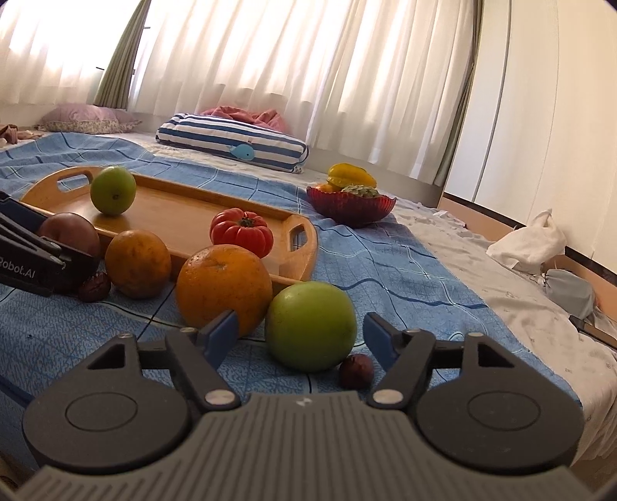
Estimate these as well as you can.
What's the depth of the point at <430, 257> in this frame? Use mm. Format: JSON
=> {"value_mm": 524}
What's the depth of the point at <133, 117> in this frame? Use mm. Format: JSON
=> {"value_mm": 1498}
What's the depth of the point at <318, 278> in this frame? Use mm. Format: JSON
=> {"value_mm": 315}
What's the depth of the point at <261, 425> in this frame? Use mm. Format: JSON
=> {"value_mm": 48}
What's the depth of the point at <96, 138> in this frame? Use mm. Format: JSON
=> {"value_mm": 626}
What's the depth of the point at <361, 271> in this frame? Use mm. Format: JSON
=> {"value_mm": 335}
